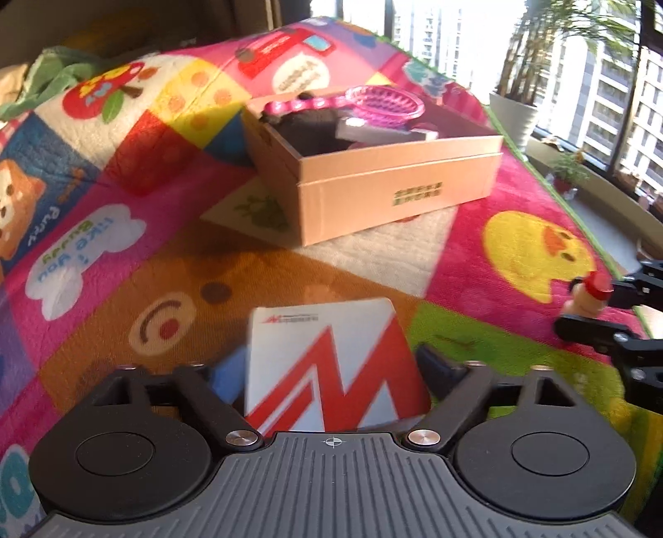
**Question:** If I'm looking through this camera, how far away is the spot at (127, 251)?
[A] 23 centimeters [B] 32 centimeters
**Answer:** [A]

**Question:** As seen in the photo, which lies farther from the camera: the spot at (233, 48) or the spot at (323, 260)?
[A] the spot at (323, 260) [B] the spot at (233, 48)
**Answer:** [B]

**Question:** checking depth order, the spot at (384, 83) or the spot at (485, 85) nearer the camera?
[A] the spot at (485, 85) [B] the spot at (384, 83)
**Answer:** [B]

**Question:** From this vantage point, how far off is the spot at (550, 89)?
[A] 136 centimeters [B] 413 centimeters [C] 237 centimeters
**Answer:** [A]

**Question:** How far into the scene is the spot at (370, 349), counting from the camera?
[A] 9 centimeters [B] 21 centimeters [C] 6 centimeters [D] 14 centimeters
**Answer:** [D]

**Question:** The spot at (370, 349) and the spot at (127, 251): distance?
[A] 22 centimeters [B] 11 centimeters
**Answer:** [A]

